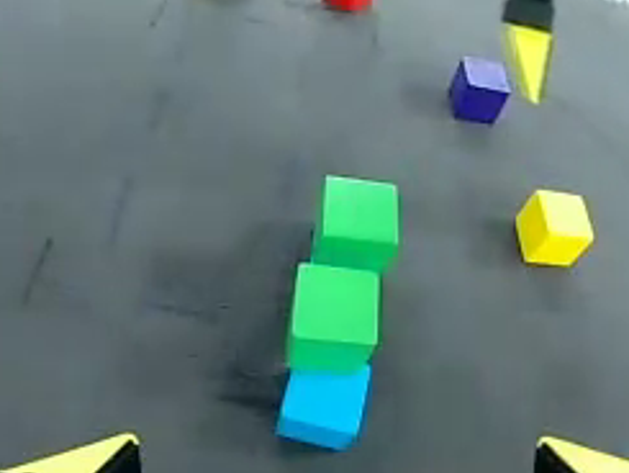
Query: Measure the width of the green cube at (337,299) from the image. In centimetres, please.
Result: Around 3.1 cm.
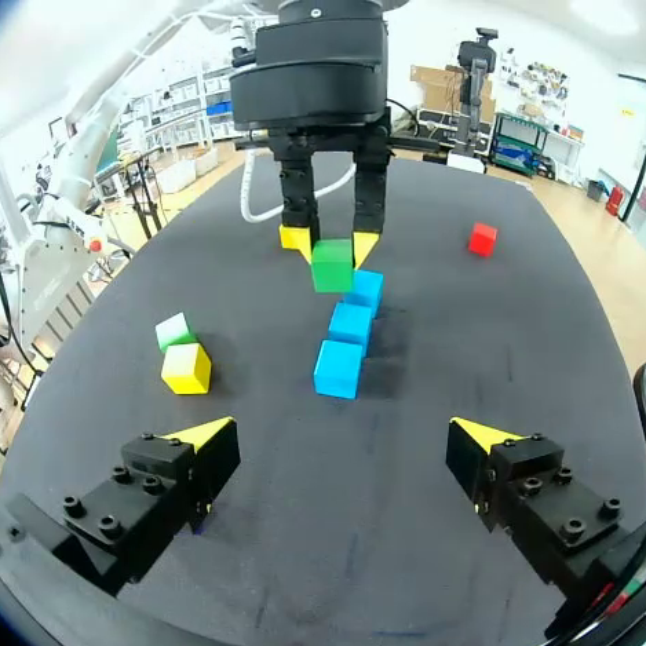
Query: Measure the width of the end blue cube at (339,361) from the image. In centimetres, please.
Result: Around 3.0 cm.
